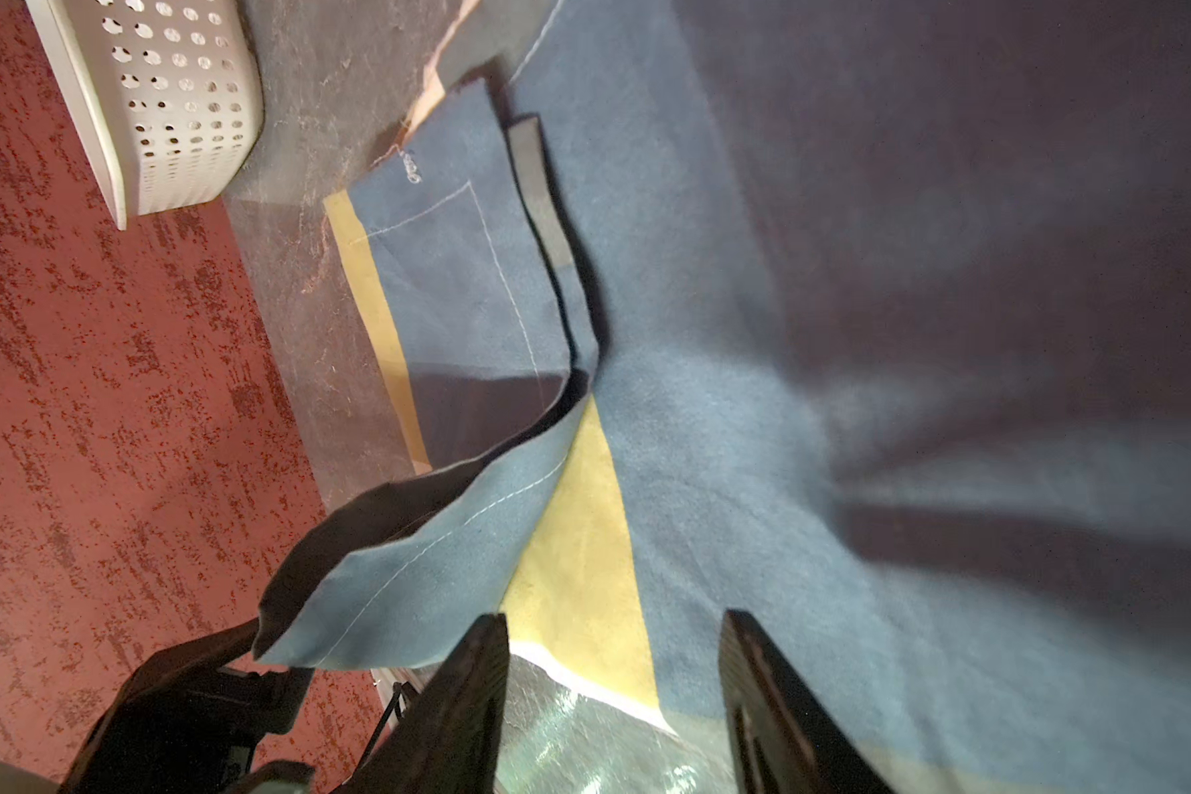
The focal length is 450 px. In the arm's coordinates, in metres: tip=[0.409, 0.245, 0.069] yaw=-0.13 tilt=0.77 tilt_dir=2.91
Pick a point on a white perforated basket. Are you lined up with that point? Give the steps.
White perforated basket: pixel (148, 53)
Going straight down, the gripper lands at: (738, 521)
Gap right in the image ~ -0.360 m
Gap up in the image ~ 0.149 m
Image right, in the arm's axes = (cos(yaw), sin(yaw)) = (cos(-0.13), sin(-0.13)) = (0.992, -0.130)
Image up, in the arm's axes = (-sin(yaw), cos(yaw)) = (0.130, 0.992)
Move = gap right * image right + gap up * image up = -0.360 * (0.992, -0.130) + 0.149 * (0.130, 0.992) = (-0.338, 0.195) m
Goal = tip + move = (0.409, 0.245) + (-0.338, 0.195) = (0.071, 0.440) m
Distance to move = sqrt((-0.338)**2 + 0.195**2) = 0.390 m
Lined up (within 0.02 m)? 0.390 >= 0.02, so no
